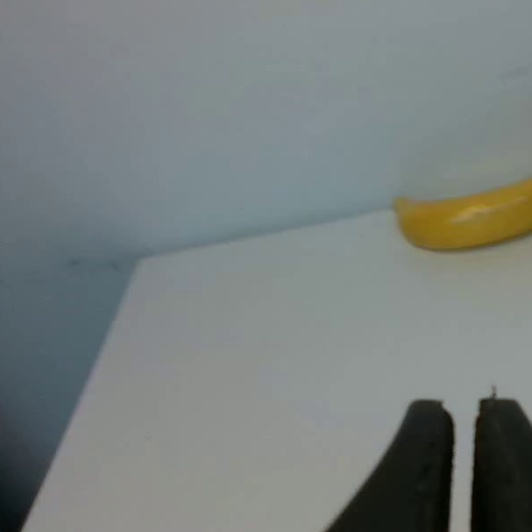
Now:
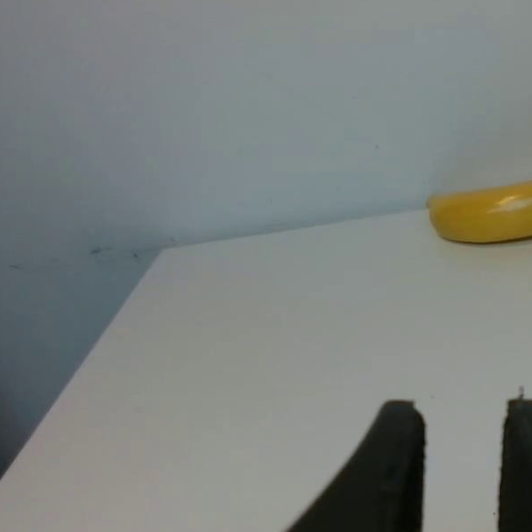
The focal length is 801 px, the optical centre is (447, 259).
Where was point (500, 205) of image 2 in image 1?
[465, 215]
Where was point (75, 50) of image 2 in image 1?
[36, 84]
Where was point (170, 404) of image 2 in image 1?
[174, 433]
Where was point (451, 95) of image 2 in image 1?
[410, 106]
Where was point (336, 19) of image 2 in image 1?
[293, 42]
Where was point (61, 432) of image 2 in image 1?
[75, 465]
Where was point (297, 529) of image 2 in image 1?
on the gripper
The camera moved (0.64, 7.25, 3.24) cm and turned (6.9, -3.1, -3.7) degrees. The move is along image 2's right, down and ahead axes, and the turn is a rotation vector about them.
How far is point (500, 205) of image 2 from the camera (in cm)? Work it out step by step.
In image 1: (465, 215)
Lens distortion: small
Corrected for the turn = (465, 215) rotated by (-6.9, 3.1, 3.7) degrees = (508, 314)
Shift in y = 314 - 205 = 109 px
Pixels from centre = 314 - 259 = 55 px
Depth = (focal length * move down - pixels from centre * move ahead) / shift = (801 * 7.25 - 55 * 3.24) / 109 = (5807.25 - 178.2) / 109 = 5629.05 / 109 = 51.6 cm
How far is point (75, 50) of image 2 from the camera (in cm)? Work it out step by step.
In image 1: (36, 84)
Lens distortion: small
Corrected for the turn = (36, 84) rotated by (-6.9, 3.1, 3.7) degrees = (105, 163)
Shift in y = 163 - 50 = 113 px
Pixels from centre = 163 - 259 = -96 px
Depth = (focal length * move down - pixels from centre * move ahead) / shift = (801 * 7.25 - (-96) * 3.24) / 113 = (5807.25 - (-311.04)) / 113 = 6118.29 / 113 = 54.1 cm
